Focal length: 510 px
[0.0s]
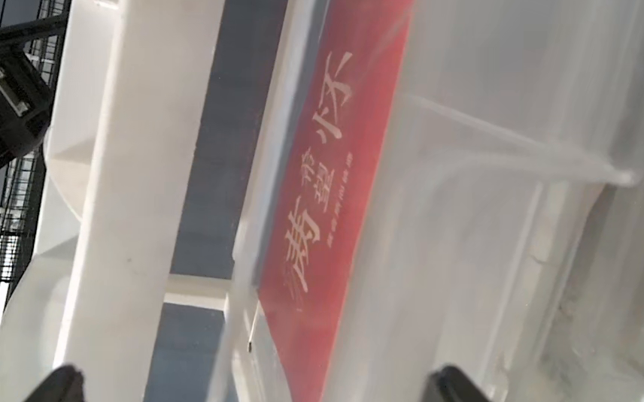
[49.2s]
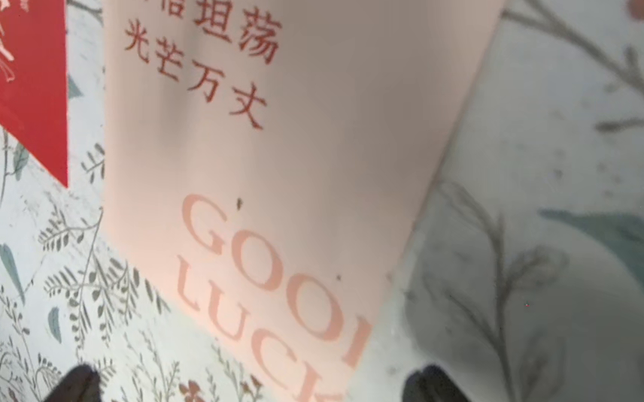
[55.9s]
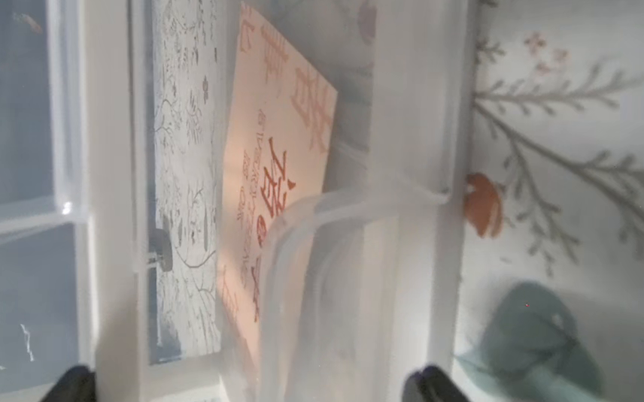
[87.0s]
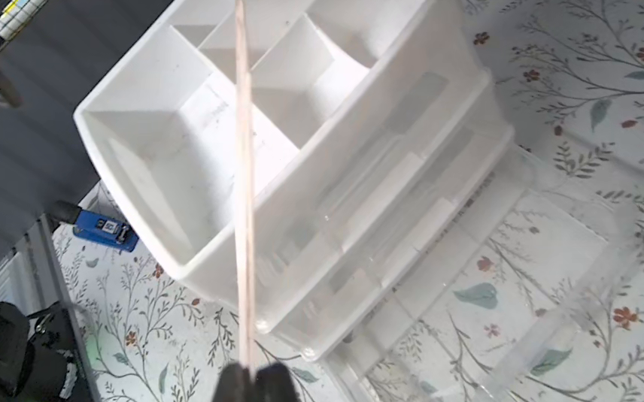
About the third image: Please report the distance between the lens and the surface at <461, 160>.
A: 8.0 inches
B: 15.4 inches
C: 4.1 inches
C
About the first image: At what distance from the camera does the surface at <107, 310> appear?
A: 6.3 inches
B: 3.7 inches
A
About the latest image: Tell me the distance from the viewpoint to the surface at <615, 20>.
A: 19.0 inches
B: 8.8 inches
A
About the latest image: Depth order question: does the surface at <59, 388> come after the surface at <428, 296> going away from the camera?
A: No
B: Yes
B
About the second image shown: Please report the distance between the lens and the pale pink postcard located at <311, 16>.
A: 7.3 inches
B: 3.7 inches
B
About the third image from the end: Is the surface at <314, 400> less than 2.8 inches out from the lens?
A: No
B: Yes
A
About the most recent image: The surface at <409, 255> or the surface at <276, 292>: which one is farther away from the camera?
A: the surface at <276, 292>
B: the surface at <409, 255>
B
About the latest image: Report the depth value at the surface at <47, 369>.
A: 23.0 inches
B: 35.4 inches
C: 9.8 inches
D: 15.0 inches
A
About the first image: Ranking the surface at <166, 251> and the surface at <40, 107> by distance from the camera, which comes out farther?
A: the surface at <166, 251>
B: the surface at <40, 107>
B
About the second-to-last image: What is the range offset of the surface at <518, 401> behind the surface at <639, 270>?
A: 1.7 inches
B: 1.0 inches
B
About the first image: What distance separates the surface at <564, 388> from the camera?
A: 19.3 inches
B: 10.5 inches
B
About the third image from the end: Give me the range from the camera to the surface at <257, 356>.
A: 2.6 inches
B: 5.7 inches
B
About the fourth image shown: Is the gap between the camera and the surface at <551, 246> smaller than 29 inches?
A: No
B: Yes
B
